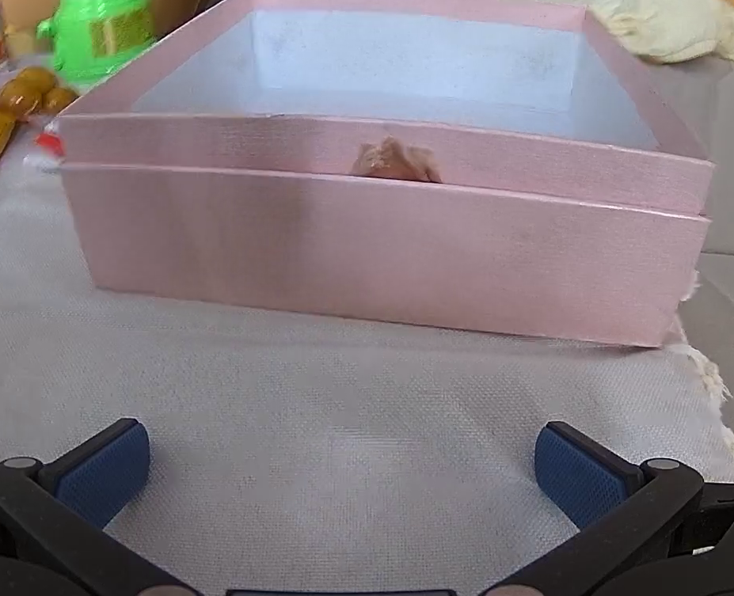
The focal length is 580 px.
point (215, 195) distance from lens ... 17 cm.
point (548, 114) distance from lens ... 32 cm.
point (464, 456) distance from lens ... 15 cm.
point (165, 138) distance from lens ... 16 cm.
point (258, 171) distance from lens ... 16 cm.
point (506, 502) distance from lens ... 14 cm.
